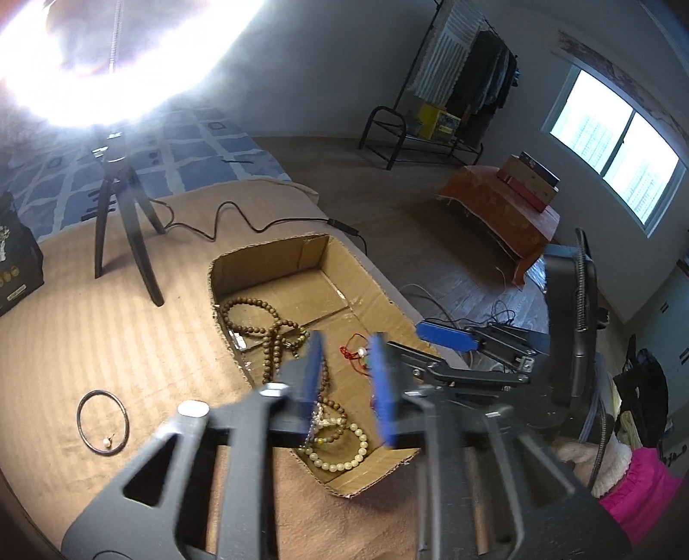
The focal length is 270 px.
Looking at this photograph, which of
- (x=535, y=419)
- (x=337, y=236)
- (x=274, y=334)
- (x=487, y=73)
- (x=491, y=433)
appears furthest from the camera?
(x=487, y=73)

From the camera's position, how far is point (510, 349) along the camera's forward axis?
0.545ft

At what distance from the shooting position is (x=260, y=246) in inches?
11.33

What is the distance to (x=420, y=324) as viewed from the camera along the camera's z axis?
9.05 inches

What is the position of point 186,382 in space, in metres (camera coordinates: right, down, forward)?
(-0.161, 0.112, 0.217)

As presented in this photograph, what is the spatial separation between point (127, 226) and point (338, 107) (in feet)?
6.018

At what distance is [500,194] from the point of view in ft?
4.045

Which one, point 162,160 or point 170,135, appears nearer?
point 162,160

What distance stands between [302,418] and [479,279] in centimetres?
122.0

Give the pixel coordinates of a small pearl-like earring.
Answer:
(107, 442)

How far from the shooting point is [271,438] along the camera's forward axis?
0.062 metres

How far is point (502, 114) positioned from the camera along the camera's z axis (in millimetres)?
2205

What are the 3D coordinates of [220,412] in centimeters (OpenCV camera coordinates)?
(-4.0, 4.5, 7.0)

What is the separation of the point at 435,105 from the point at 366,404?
2.069 meters

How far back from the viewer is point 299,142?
1563 millimetres

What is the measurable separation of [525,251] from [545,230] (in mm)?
189

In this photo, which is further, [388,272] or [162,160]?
[388,272]

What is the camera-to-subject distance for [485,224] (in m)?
1.369
